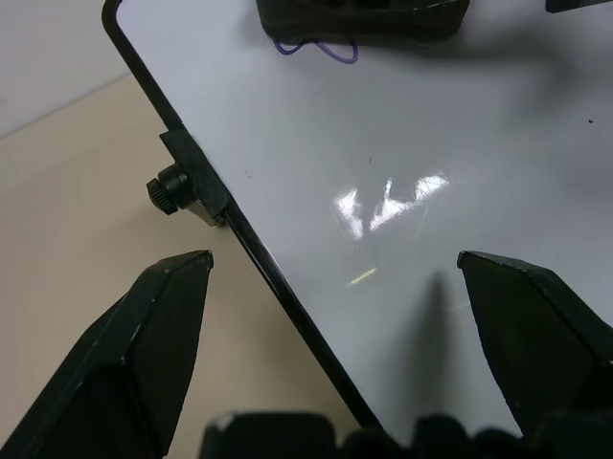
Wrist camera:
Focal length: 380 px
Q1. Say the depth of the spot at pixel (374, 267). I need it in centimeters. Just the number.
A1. 11.4

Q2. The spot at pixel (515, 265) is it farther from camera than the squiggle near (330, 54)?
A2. nope

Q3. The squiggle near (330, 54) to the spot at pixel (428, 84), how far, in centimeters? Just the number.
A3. 3.6

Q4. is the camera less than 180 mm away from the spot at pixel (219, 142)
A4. yep

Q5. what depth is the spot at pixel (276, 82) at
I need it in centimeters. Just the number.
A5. 13.0

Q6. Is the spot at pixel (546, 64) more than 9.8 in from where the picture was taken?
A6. nope

